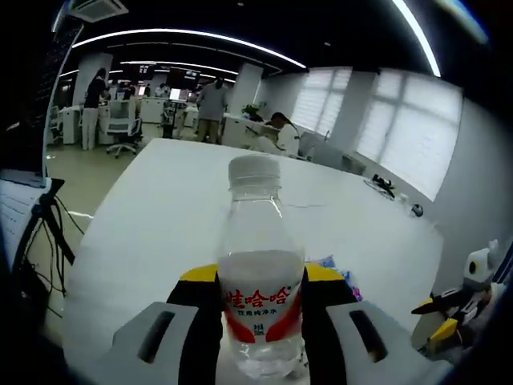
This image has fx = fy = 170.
Input: Can u tell how long the cap near (248, 170) is
Output: about 2.9 cm
Input: Jaw opening for the cap near (248, 170)?
Output: about 1.7 cm
Input: Could you estimate how far the cap near (248, 170) is from the camera?
Output: about 9.3 cm
